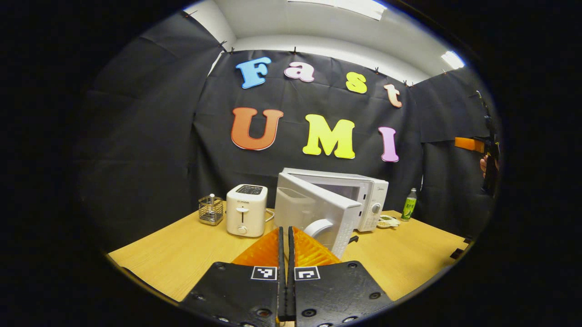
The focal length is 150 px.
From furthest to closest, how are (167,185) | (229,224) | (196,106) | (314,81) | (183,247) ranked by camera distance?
1. (314,81)
2. (196,106)
3. (167,185)
4. (229,224)
5. (183,247)

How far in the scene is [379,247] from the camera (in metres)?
0.337

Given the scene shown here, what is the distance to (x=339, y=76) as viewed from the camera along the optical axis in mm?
859

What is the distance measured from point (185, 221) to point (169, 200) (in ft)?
1.130

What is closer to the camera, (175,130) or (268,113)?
(175,130)

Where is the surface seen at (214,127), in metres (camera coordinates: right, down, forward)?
(-0.451, -0.263, 0.769)

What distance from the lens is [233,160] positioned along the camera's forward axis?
0.791 metres

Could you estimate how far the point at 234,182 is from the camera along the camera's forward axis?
796mm

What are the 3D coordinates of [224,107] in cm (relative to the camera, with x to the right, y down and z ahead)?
(-40.2, -40.9, 77.5)

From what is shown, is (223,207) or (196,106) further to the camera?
(196,106)

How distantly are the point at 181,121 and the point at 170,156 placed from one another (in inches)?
8.98

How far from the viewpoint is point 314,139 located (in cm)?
84.8

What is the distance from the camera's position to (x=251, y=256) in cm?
8.6

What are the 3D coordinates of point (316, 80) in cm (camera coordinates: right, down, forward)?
(19.4, -68.3, 84.4)

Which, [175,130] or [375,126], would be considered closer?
[175,130]

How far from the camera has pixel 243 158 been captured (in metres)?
0.798

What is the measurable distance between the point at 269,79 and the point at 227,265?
3.434ft

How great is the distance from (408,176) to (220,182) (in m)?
1.326

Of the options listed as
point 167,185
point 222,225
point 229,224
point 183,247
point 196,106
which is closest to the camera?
point 183,247

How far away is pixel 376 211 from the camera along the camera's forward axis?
0.438 metres

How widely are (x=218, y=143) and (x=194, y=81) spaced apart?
0.507 m

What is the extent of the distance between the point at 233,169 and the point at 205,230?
47.2 centimetres

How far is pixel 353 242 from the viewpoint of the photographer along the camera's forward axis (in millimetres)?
386
